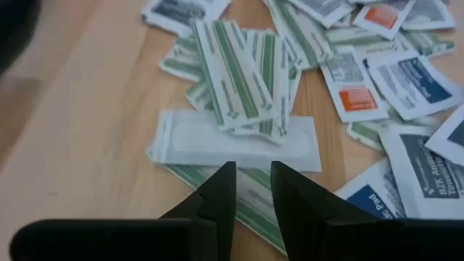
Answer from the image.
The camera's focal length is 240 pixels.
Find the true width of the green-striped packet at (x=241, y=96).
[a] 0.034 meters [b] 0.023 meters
[a] 0.034 meters
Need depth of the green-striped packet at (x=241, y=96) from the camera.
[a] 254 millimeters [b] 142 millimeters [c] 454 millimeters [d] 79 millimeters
[b] 142 millimeters
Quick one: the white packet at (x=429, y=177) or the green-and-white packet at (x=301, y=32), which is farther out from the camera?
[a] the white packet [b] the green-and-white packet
[b] the green-and-white packet
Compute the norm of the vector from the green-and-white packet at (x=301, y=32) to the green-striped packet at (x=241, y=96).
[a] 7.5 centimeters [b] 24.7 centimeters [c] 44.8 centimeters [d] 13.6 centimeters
[a] 7.5 centimeters
